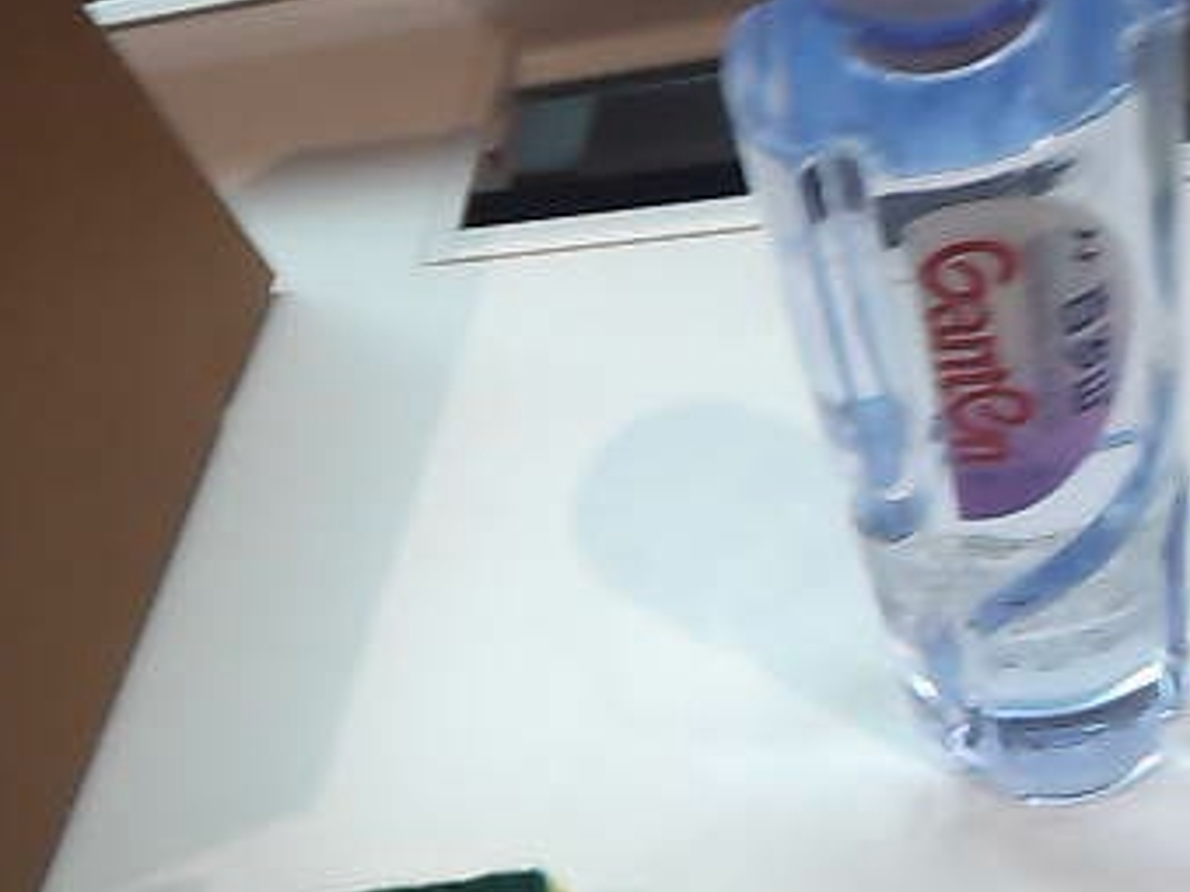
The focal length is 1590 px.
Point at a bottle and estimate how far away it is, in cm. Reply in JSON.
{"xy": [960, 78], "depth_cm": 21.1}
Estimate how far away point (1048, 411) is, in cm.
24.8
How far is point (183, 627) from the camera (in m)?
0.49
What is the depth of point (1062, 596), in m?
0.29
